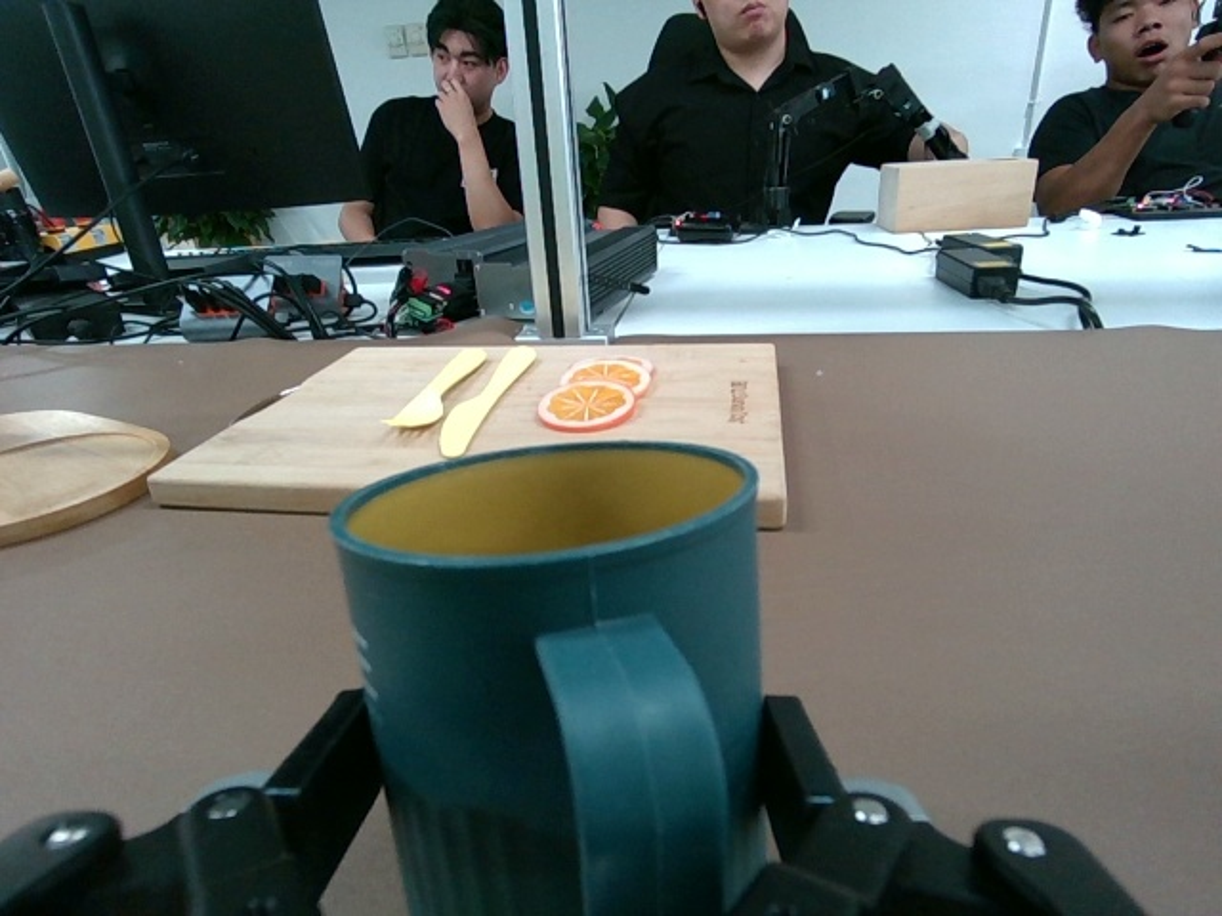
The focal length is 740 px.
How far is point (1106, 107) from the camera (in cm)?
152.3
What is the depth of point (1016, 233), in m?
1.043
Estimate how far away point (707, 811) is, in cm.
10.0
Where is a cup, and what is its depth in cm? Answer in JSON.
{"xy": [554, 600], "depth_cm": 10.7}
